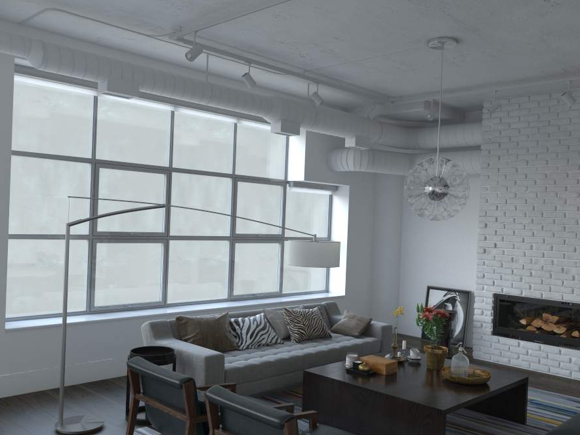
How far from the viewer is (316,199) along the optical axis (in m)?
31.6

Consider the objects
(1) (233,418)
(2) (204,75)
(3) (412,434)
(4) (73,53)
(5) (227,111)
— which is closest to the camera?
(1) (233,418)

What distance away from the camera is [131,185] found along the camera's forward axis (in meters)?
22.6

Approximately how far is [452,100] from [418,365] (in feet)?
12.1

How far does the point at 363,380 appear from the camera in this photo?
4508mm

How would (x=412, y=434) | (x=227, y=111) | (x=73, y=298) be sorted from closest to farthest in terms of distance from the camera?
1. (x=412, y=434)
2. (x=227, y=111)
3. (x=73, y=298)

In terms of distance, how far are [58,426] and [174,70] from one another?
366cm

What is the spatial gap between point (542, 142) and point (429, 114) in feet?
4.37

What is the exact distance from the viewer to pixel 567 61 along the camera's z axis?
540 cm

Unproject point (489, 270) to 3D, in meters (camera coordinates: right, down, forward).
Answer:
(2.44, 0.65, 7.05)

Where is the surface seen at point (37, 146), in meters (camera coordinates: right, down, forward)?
(-7.96, -2.23, 18.64)

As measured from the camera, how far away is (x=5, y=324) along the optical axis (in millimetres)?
5282

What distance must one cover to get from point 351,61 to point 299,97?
1847mm

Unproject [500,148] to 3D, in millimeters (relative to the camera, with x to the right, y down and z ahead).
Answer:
(2565, -838, 7011)

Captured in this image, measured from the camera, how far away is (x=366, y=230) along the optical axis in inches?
338

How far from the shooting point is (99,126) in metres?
21.7

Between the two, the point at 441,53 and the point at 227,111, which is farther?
the point at 227,111

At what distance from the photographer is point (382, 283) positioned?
28.3ft

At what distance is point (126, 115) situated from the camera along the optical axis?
2256 centimetres

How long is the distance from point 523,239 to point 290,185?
3.03 meters

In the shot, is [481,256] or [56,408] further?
[481,256]

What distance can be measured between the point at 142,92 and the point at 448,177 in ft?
11.0

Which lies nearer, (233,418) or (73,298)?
(233,418)
